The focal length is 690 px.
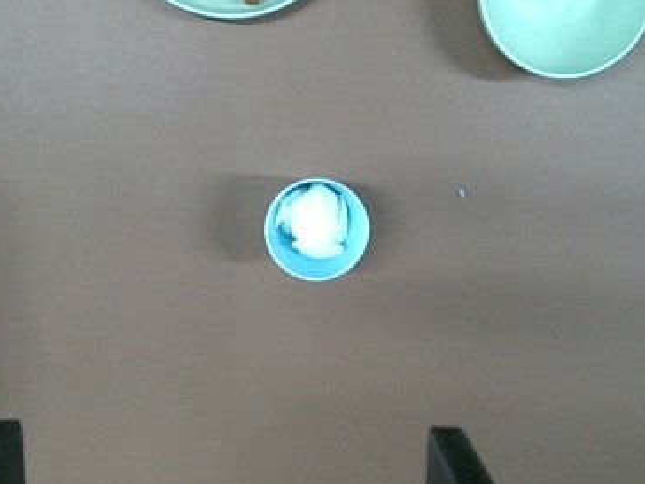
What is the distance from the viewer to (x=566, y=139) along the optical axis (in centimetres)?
59.8

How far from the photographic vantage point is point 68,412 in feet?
2.00

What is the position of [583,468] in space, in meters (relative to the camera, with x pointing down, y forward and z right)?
(0.208, 0.660, 0.239)

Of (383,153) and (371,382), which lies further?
(371,382)

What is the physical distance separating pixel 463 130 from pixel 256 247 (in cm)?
20.3

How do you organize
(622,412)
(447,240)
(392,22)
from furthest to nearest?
(622,412), (447,240), (392,22)

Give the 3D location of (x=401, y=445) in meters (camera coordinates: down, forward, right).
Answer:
(0.185, 0.642, 0.071)

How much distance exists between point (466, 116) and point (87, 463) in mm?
457

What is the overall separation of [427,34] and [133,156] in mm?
267

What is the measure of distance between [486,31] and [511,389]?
31.6 cm

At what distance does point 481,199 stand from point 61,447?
1.429 ft

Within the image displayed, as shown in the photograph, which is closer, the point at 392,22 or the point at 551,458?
the point at 392,22

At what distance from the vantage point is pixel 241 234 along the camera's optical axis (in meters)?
0.59

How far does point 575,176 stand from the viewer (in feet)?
1.98

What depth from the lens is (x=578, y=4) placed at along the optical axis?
1.830 ft

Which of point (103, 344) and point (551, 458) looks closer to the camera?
point (103, 344)

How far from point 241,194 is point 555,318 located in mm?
298

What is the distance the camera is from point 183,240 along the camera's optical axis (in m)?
0.59

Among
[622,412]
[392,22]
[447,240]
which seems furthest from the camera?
[622,412]

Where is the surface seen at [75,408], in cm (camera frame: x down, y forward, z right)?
(15.0, 61.0, -22.2)

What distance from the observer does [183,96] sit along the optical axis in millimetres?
564

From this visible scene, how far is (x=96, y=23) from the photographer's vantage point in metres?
0.55

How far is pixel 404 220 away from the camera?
23.67 inches
